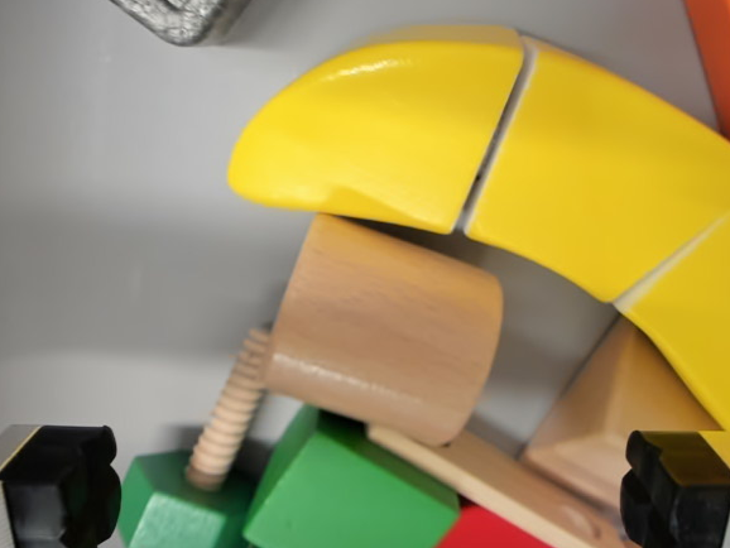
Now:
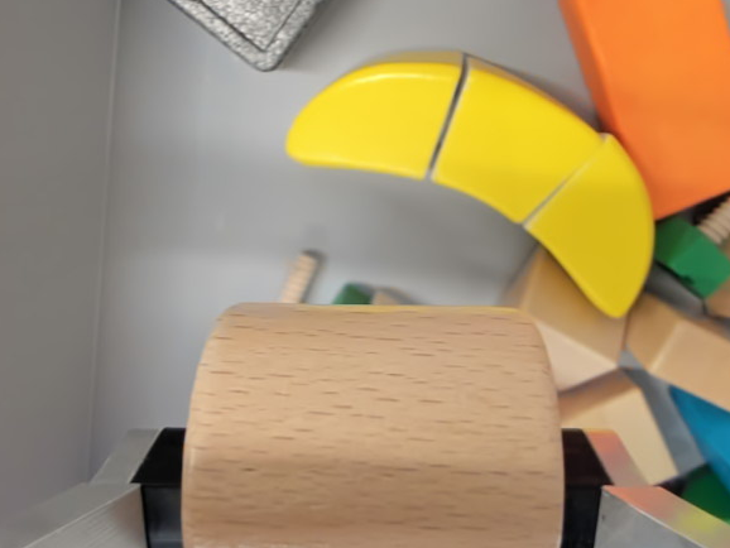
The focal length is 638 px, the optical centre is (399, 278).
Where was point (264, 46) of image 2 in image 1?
[180, 2]
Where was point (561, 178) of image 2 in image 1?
[688, 233]
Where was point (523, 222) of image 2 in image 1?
[616, 302]
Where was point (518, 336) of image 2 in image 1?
moved
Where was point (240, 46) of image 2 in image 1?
[138, 2]
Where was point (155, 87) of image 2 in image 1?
[20, 79]
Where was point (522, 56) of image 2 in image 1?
[609, 30]
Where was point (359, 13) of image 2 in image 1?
out of view
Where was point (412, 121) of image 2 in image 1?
[437, 137]
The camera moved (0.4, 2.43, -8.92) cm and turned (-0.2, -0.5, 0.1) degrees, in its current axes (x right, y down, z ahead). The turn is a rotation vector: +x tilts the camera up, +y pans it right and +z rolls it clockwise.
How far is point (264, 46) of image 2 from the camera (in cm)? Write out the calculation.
In image 1: (180, 2)
Lens distortion: small
With the camera's turn undone = (180, 2) rotated by (0.2, 0.5, -0.1) degrees = (185, 1)
Parallax in x = 185 − 264 = -79 px
Pixels from centre = 185 − 399 = -214 px
Depth = (focal length × move right − pixels from centre × move ahead) ÷ parallax = (638 × 0.4 − (-214) × (-8.92)) ÷ (-79) = (255.2 − 1908.88) ÷ (-79) = -1653.68 ÷ (-79) = 20.9 cm
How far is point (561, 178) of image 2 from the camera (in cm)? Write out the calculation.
In image 1: (688, 233)
Lens distortion: small
With the camera's turn undone = (688, 233) rotated by (0.2, 0.5, -0.1) degrees = (695, 230)
Parallax in x = 695 − 561 = 134 px
Pixels from centre = 695 − 399 = 296 px
Depth = (focal length × move right − pixels from centre × move ahead) ÷ parallax = (638 × 0.4 − 296 × (-8.92)) ÷ 134 = (255.2 − (-2640.32)) ÷ 134 = 2895.52 ÷ 134 = 21.6 cm
